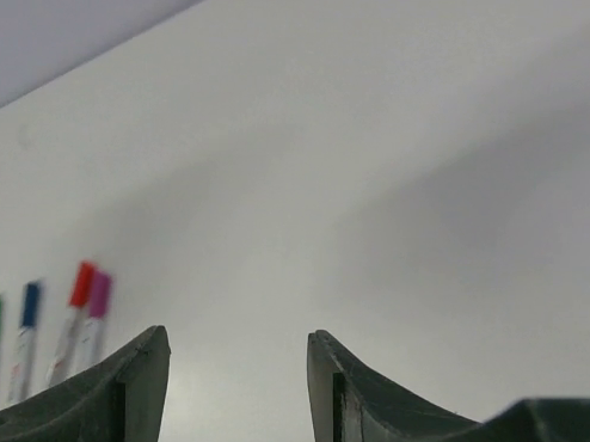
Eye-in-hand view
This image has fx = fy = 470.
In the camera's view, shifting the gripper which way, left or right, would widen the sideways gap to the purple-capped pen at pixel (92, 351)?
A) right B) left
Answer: A)
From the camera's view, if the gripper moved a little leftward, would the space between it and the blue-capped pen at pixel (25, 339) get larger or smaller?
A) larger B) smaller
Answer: B)
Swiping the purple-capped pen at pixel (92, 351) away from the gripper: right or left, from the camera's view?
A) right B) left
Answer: B)
